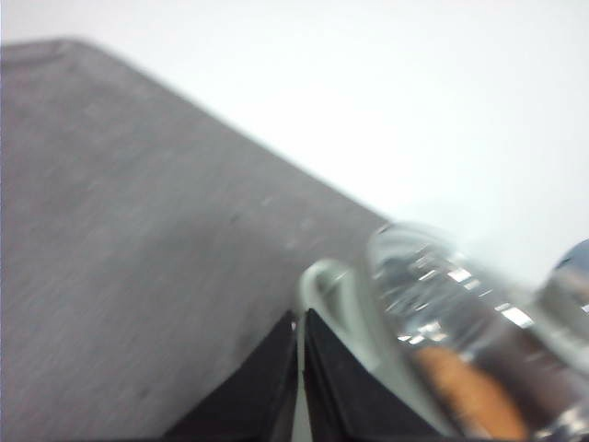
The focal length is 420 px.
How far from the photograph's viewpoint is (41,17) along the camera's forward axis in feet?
2.14

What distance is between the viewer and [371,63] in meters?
0.68

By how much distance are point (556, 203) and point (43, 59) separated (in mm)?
865

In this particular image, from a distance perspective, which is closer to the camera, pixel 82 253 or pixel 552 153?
pixel 82 253

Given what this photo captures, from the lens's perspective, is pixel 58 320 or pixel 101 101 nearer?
pixel 58 320

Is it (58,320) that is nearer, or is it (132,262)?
(58,320)

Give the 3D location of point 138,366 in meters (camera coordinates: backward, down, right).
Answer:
(-0.278, 0.097, -0.111)

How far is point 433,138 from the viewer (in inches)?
28.90

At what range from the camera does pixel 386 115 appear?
717mm

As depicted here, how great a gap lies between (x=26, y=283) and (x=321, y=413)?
271mm

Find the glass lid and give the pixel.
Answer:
(443, 286)

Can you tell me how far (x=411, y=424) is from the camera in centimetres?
7.0

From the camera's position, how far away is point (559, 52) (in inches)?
26.35

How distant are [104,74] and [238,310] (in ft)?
1.51

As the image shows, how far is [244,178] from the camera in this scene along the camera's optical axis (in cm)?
59.9

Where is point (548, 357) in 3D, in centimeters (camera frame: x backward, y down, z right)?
(-26.0, 8.5, 14.9)

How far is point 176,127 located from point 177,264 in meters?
0.30

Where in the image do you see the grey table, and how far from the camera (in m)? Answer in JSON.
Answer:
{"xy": [138, 277], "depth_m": 0.339}

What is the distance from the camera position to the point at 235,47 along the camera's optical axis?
2.201 ft
